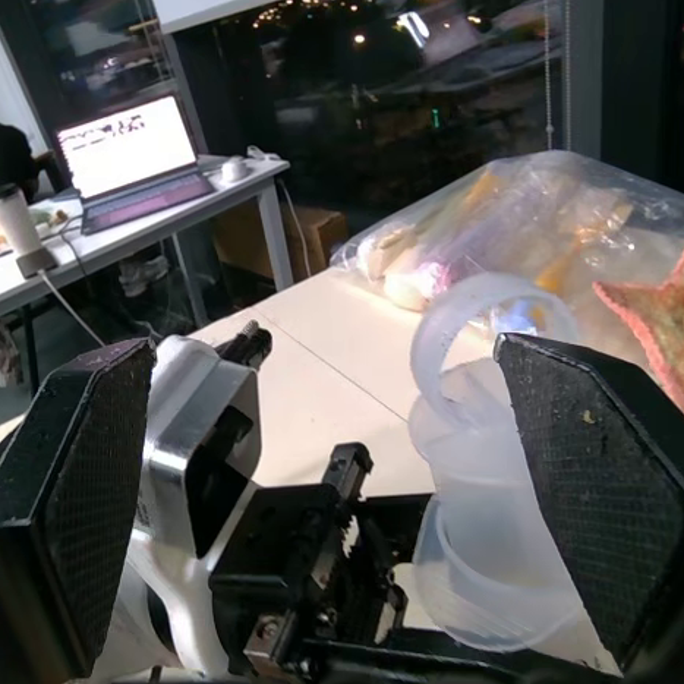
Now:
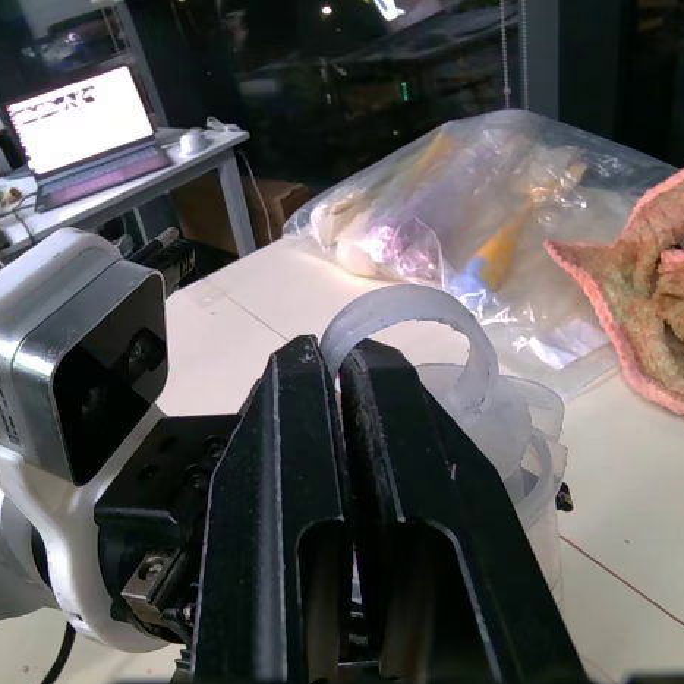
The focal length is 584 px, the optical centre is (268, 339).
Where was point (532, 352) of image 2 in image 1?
hidden
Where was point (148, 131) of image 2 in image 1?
[191, 158]
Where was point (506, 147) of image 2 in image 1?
[552, 187]
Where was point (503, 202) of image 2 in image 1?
[550, 242]
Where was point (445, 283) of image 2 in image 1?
[494, 320]
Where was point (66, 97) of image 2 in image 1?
[114, 125]
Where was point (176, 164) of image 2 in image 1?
[218, 191]
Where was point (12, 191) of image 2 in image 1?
[59, 213]
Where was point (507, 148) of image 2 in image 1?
[554, 189]
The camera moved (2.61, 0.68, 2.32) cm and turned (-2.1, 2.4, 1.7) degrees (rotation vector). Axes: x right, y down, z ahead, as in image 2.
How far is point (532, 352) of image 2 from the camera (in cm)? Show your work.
Same point in image 1: hidden, so can't triangulate
Depth by eye ≈ 44.6 cm
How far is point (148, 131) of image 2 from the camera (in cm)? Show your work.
Same point in image 1: (191, 158)
Lens distortion: small
Without the rotation = (191, 158) rotated by (2.1, -2.4, -1.7) degrees = (159, 136)
Shift in x = 159 - 148 = 11 px
Pixels from centre = 159 - 268 = -109 px
Depth = (focal length * move right - pixels from centre * move ahead) / shift = (584 * 2.61 - (-109) * 2.32) / 11 = (1524.24 - (-252.88)) / 11 = 1777.12 / 11 = 161.6 cm
